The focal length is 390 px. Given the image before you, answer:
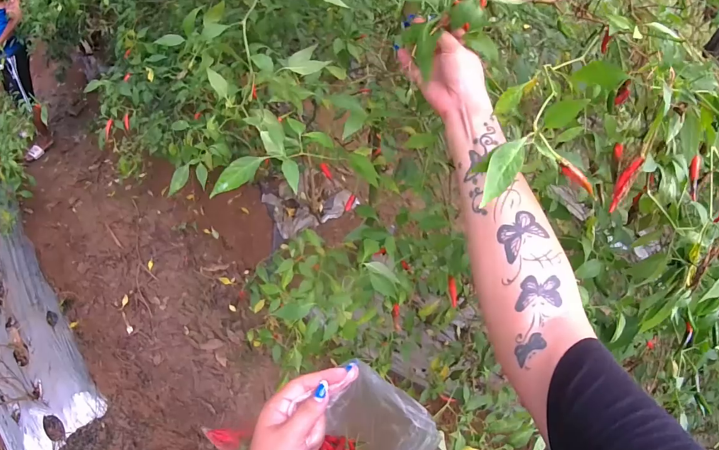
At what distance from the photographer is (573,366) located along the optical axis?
222mm

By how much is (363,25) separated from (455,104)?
533 mm

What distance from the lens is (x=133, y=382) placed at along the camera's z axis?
4.000 feet

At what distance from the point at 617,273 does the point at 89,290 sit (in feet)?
6.325

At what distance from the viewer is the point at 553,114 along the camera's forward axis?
0.224 meters

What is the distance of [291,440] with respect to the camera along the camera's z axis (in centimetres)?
27.3

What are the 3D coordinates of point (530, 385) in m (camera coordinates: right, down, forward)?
(0.131, 0.119, 0.255)

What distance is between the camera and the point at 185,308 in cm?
153.0

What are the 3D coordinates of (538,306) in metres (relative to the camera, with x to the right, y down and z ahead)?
(0.144, 0.062, 0.280)

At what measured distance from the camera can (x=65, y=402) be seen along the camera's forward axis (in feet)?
3.297

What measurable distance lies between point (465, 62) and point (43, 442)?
65.19 inches

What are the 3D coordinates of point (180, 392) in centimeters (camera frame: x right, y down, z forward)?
(-70.1, 62.6, 127.4)

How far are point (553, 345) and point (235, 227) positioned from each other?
1654mm

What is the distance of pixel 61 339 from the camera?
1188 millimetres

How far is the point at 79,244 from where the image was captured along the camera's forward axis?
1.660 meters

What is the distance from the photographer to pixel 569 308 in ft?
0.900
